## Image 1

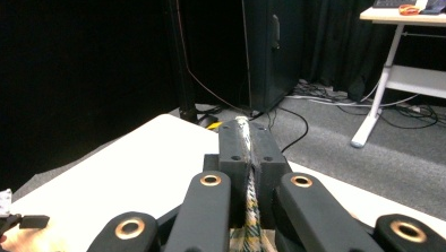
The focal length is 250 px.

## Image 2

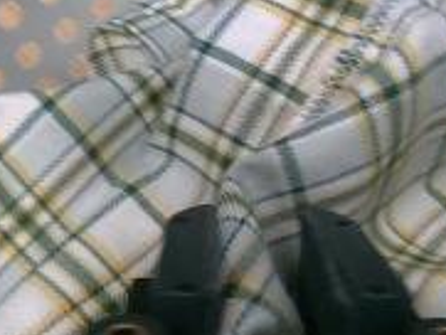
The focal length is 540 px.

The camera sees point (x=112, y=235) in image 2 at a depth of 0.1 meters.
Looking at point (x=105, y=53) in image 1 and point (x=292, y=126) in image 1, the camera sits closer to point (x=105, y=53) in image 1.
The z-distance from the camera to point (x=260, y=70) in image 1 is 1.5 meters.
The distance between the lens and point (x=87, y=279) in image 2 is 0.1 meters.
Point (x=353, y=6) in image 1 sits 1.7 meters from the camera.
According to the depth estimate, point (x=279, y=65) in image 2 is 0.1 meters from the camera.
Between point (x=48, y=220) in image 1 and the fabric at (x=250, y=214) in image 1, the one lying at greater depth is point (x=48, y=220) in image 1.
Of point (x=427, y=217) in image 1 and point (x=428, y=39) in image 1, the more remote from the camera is point (x=428, y=39) in image 1.
